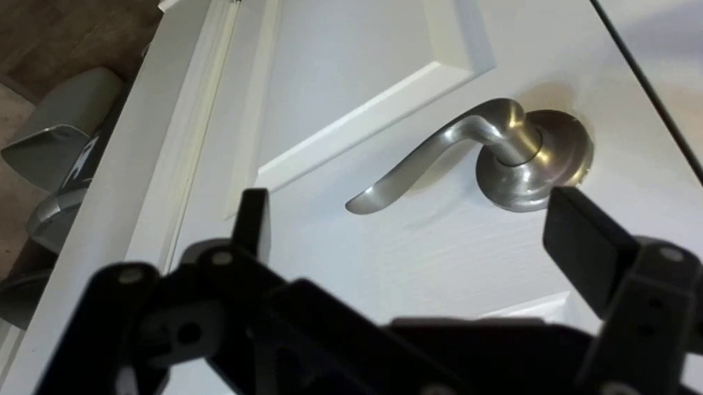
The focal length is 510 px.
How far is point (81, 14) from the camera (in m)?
1.322
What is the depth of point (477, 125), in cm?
27.7
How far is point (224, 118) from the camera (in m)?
0.670
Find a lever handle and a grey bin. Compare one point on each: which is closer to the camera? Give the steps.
Lever handle: pixel (534, 157), depth ≈ 28.1 cm
Grey bin: pixel (48, 141), depth ≈ 125.8 cm
Comparison: 28.1 < 125.8
Closer: lever handle
